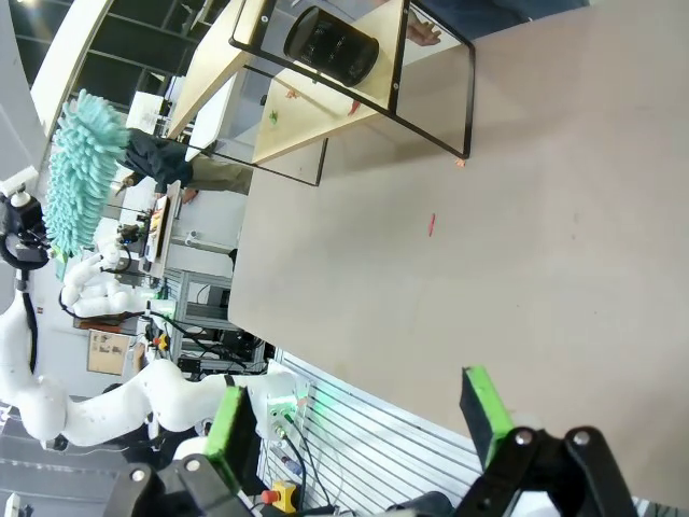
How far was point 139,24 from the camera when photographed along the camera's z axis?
4.14 metres

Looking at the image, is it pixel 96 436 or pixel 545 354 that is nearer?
pixel 545 354

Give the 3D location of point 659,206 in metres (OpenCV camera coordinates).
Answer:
(0.324, -0.062, 0.303)

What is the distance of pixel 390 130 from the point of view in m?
0.67

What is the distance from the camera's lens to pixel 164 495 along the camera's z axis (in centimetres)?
8.6

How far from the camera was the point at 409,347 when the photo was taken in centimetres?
55.8

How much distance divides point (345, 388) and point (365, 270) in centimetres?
35.1

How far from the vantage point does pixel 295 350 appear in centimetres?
80.2

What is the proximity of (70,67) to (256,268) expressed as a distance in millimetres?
5198

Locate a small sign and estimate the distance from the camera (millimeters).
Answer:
[103,349], 2673 millimeters

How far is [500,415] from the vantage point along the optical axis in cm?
10.2

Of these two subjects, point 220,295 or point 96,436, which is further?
point 220,295

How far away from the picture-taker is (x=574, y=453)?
0.263ft

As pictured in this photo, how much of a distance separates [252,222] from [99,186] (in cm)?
67.6

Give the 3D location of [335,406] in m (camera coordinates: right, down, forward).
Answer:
(-0.024, 0.338, 0.892)

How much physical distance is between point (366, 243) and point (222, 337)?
207.7 cm

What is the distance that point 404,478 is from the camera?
68.5 centimetres

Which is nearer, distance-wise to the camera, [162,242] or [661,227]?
[661,227]
